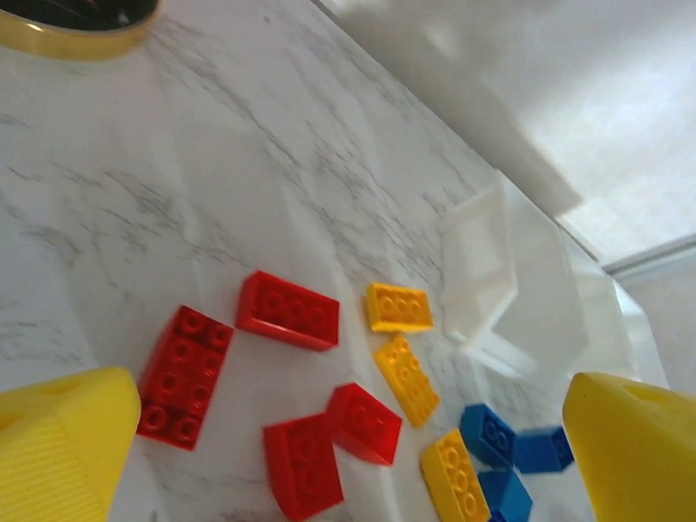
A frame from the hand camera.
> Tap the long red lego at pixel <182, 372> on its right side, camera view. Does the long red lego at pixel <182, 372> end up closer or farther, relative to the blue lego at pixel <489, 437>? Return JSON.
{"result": "farther"}
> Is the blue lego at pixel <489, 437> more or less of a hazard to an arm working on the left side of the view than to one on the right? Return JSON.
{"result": "less"}
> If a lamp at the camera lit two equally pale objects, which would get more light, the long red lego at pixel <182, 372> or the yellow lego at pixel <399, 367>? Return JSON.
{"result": "the long red lego"}
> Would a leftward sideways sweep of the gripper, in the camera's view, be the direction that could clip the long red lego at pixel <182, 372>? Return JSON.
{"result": "yes"}
